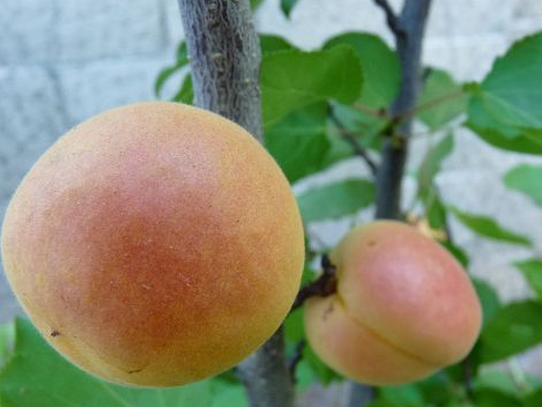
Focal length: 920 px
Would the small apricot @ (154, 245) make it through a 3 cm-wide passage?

No.

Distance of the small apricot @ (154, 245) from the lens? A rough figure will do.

6 in.

